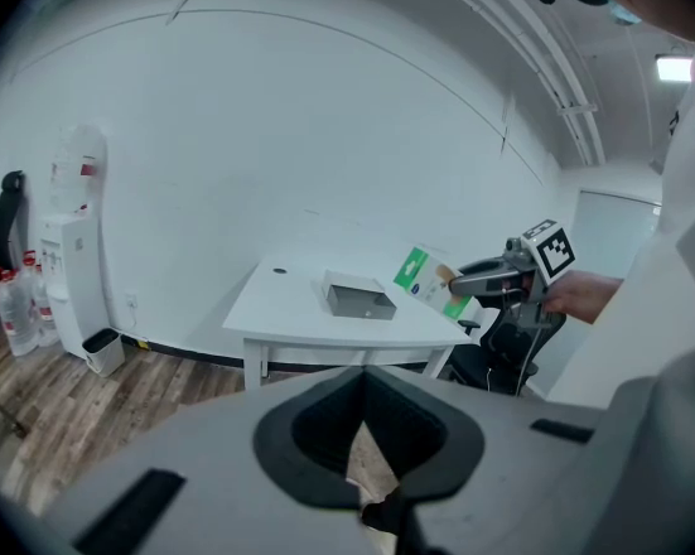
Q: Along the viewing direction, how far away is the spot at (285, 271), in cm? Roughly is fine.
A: 88 centimeters.
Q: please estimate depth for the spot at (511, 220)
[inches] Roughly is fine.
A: 50 inches.
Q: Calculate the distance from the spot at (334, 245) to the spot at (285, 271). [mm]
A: 293 millimeters.
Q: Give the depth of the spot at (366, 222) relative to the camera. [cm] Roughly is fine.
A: 100 centimeters.
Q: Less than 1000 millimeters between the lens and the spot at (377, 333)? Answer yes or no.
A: Yes.
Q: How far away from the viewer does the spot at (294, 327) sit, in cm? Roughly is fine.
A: 50 centimeters.
